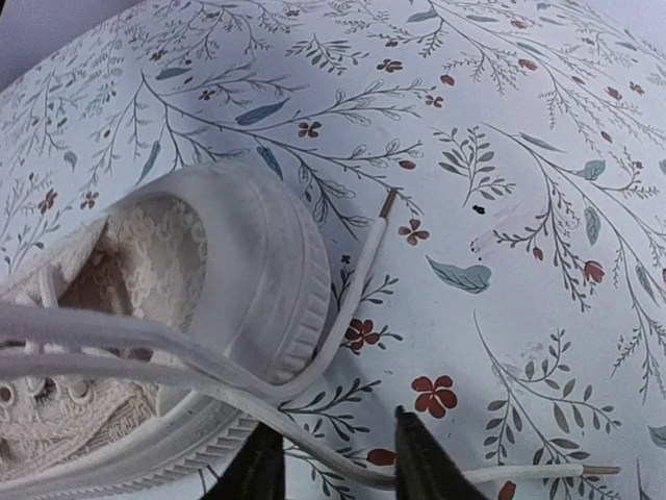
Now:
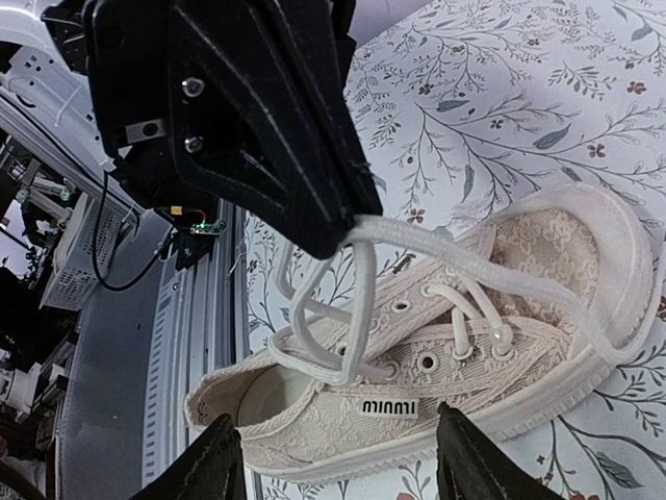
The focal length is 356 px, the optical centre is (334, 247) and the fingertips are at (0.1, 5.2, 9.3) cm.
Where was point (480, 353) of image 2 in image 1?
[55, 390]
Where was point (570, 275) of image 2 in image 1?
[179, 292]
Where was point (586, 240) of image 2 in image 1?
[197, 244]
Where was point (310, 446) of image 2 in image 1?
out of view
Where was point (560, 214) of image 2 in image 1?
[177, 204]
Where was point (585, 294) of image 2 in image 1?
[179, 325]
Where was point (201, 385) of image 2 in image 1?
out of view
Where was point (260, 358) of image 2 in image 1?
out of view
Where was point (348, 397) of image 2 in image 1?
out of view
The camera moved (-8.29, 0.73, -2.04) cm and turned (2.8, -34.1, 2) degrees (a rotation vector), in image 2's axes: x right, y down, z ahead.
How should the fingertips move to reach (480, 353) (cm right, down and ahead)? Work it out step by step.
Match in image 1: (55, 390)
Lens distortion: too large to triangulate
Depth by eye ~ 12.9 cm
Right of the camera ~ 5.8 cm
Down from the camera ~ 4.2 cm
Offset = (right, down, depth) - fingertips = (5.8, 4.2, 12.9) - (0.1, 5.2, 9.3) = (5.7, -1.0, 3.6) cm
Between the fingers? no
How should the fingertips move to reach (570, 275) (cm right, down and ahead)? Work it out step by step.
Match in image 1: (179, 292)
Lens distortion: too large to triangulate
Depth by eye ~ 12.7 cm
Right of the camera ~ 10.0 cm
Down from the camera ~ 1.2 cm
Offset = (right, down, depth) - fingertips = (10.0, 1.2, 12.7) - (0.1, 5.2, 9.3) = (9.9, -4.0, 3.4) cm
Between the fingers? no
